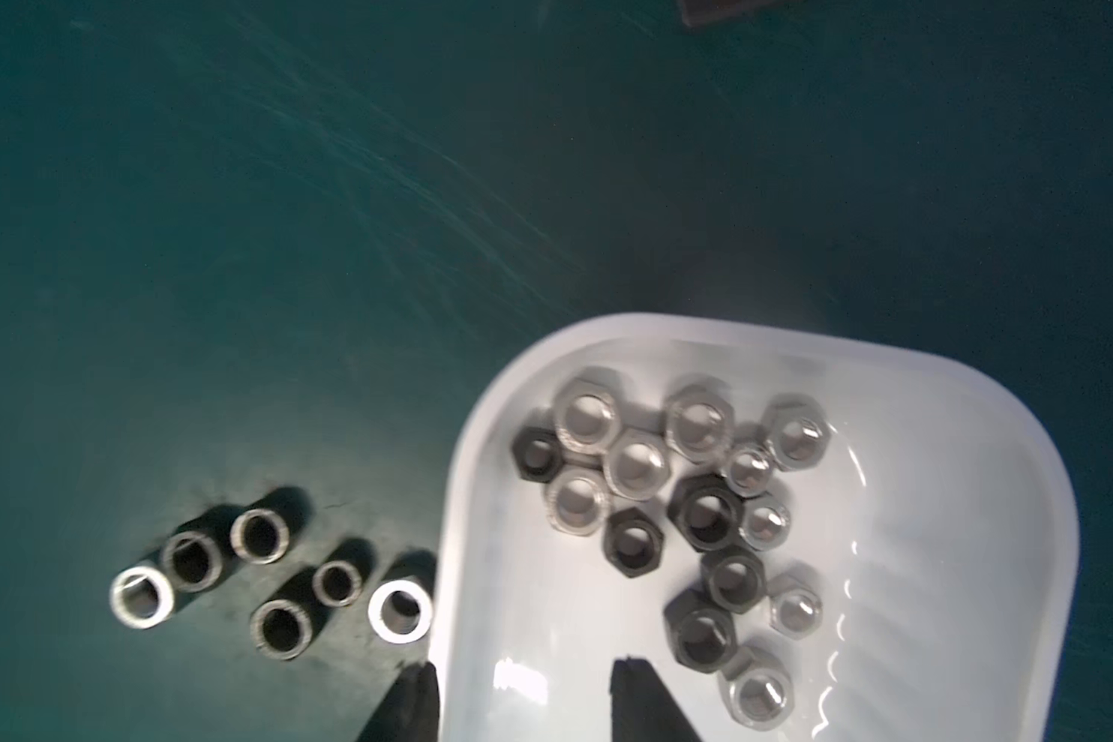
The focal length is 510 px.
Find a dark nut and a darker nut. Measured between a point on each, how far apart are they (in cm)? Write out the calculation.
Dark nut: at (731, 569), depth ≈ 19.4 cm
Darker nut: at (706, 509), depth ≈ 19.0 cm
Difference in the image plane ≈ 2.5 cm
Depth difference = 19.4 − 19.0 = 0.4 cm
Straight-line distance = √(difference in the image plane² + depth difference²) = √(2.5² + 0.4²) = 2.5 cm
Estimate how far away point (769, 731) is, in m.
0.201
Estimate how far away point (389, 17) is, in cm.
18.3
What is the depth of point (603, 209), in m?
0.187
